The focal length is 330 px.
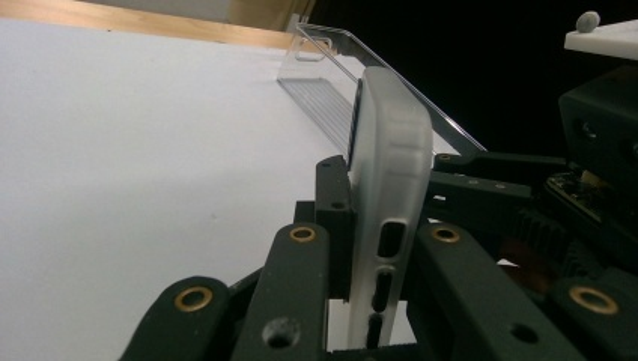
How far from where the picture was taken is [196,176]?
0.824 ft

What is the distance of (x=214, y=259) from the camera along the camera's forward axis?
0.210 m

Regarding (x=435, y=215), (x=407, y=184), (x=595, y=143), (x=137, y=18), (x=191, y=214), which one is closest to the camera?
(x=407, y=184)

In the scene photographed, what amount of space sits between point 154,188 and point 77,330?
9.8cm

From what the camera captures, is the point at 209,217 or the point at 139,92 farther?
the point at 139,92

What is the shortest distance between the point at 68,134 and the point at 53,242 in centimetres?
9.0

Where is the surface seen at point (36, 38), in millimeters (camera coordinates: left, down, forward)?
(245, -124, 282)

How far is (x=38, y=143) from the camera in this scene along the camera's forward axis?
0.699 feet

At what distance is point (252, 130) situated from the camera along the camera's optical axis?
0.321 m

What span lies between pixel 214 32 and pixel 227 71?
13.0 cm

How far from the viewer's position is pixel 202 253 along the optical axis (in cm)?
20.9

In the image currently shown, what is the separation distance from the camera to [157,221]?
0.211 m

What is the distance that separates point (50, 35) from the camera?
0.959ft

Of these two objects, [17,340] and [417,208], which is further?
[17,340]

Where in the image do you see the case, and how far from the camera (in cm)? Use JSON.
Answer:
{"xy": [324, 97], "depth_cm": 42.3}

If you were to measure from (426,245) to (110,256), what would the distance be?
0.183 m

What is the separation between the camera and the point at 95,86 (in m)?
0.272

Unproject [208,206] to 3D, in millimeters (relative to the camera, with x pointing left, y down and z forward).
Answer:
(80, 19, 237)
